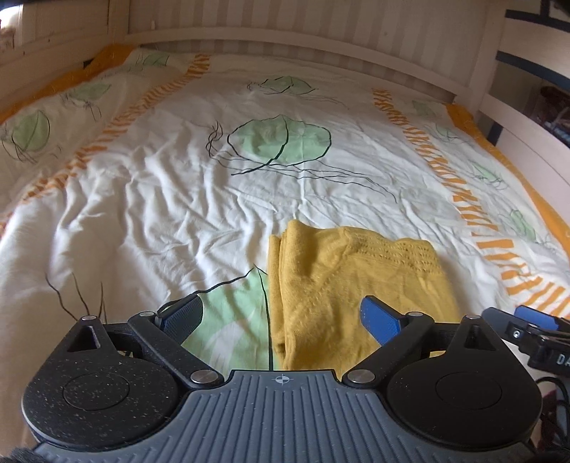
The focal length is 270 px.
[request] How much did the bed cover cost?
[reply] Can't tell from the photo
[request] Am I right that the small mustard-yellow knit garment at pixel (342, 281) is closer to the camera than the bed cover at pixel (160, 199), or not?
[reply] yes
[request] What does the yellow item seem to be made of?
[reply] Soft fabric, possibly knit
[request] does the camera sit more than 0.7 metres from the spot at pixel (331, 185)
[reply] no
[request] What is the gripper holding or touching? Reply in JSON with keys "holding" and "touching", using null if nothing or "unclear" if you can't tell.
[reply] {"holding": null, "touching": "unclear"}
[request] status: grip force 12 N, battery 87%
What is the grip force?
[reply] 12 N
